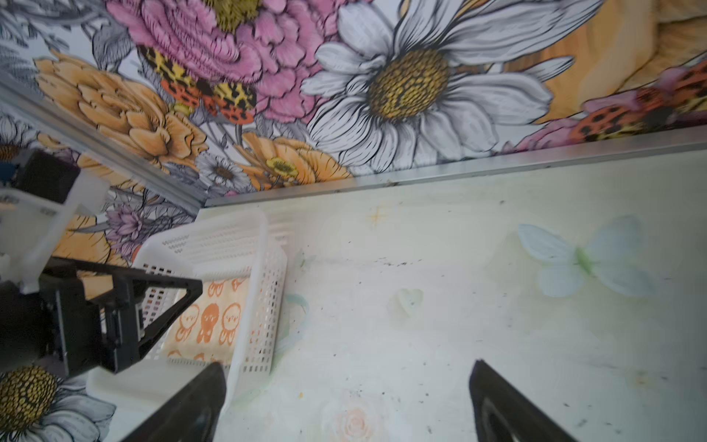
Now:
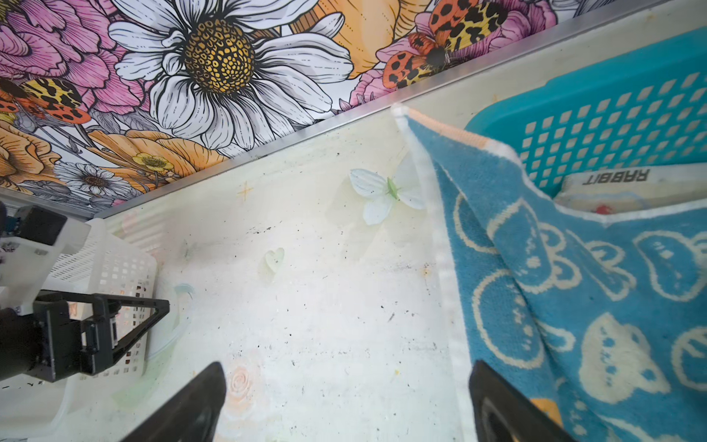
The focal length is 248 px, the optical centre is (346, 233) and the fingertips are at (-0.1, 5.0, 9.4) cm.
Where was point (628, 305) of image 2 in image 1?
out of view
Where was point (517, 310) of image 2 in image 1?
out of view
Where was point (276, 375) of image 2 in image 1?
[404, 436]
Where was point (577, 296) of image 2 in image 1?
out of view
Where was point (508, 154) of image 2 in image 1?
out of view
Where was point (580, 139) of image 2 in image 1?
out of view
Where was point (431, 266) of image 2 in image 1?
[650, 376]
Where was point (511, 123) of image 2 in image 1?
out of view
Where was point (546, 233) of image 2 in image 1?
out of view
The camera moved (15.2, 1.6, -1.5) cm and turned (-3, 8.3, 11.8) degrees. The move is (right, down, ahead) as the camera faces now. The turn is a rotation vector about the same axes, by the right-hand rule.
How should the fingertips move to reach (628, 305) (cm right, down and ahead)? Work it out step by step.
In image 1: out of view, so can't triangulate
Depth by eye ≈ 16.2 cm
Right of the camera ≈ 18.5 cm
Down from the camera ≈ 4.4 cm
Offset = (right, down, depth) - fingertips = (18.5, 4.4, 16.2) - (-0.1, 5.0, 9.4) = (18.6, -0.6, 6.8) cm
Between the fingers? no
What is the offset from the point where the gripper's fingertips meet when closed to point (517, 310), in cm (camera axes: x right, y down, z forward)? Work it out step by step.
In image 1: out of view, so can't triangulate
Depth by eye ≈ 14.1 cm
Right of the camera ≈ 9.7 cm
Down from the camera ≈ 4.1 cm
Offset = (right, down, depth) - fingertips = (9.7, 4.1, 14.1) - (-0.1, 5.0, 9.4) = (9.8, -0.9, 4.7) cm
Between the fingers? no
